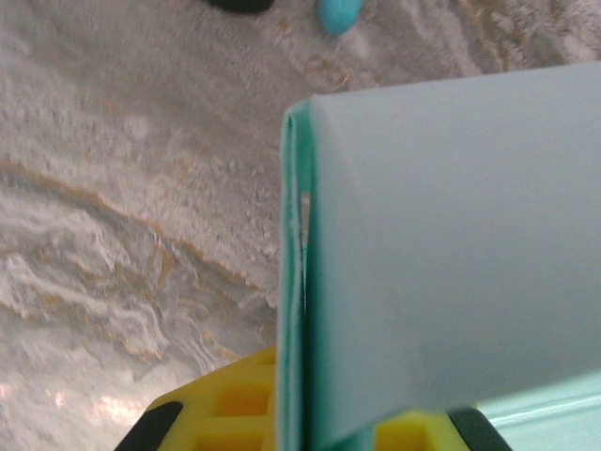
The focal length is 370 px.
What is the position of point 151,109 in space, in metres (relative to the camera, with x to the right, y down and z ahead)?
(-0.069, -0.053, 0.166)

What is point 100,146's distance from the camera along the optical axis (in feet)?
0.530

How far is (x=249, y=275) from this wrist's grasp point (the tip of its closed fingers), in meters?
0.094

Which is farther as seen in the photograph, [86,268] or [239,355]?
[239,355]

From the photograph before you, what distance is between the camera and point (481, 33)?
20.8cm

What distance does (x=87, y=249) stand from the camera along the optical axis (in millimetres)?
163

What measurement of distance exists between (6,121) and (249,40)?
110 mm

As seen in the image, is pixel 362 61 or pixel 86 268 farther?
pixel 362 61

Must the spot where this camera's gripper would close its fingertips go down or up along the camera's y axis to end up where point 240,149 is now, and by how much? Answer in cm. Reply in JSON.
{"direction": "up", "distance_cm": 7.2}

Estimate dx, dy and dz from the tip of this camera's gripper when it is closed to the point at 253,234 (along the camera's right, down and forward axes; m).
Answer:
(-0.027, -0.031, 0.089)

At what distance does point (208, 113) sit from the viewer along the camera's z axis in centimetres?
17.2

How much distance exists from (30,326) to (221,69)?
14.3 centimetres

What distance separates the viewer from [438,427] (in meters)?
0.055

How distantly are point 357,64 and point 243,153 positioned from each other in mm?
76

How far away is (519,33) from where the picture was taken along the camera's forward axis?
21.5 cm

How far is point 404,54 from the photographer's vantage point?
19.7 cm

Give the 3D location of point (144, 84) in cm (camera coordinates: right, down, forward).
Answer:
(-7.2, -6.4, 16.4)

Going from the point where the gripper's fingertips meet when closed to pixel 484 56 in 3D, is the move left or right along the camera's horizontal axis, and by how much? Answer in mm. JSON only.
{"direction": "right", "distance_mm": 101}

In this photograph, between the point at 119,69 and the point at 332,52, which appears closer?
the point at 119,69

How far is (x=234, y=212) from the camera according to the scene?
0.178 metres

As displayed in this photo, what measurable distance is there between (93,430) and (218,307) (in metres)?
0.078

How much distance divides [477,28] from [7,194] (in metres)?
0.250

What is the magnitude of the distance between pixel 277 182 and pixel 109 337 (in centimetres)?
10.6

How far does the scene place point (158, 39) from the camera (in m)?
0.165

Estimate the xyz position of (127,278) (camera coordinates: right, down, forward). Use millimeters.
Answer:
(-81, 24, 168)
